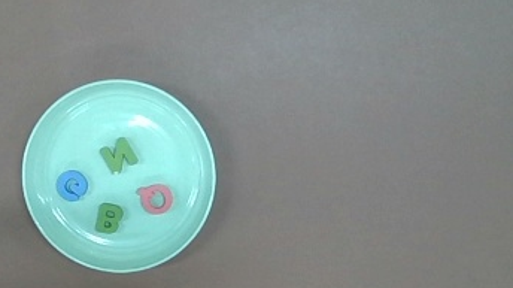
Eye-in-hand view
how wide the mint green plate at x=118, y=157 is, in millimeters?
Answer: 198 millimeters
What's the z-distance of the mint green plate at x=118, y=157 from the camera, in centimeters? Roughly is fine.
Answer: 61 centimeters
